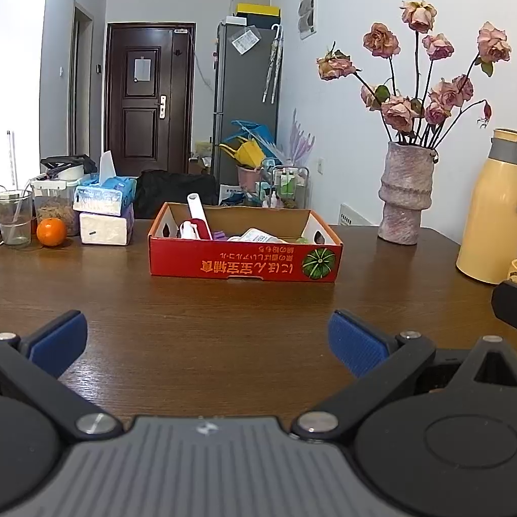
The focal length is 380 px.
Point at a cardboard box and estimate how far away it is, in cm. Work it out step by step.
Position in the image: (220, 260)
Opposite edges: (148, 238), (342, 248)
Span in pixels = √((342 − 148)² + (248 − 238)²) = 194 px
Physical span ≈ 32.5 cm
Depth = focal length × physical span / span in pixels = 380 × 32.5 / 194 = 63.7 cm
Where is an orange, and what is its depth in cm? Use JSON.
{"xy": [51, 232], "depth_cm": 71.4}
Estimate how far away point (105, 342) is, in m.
0.446
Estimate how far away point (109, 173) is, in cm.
78.0
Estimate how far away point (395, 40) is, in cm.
62.5
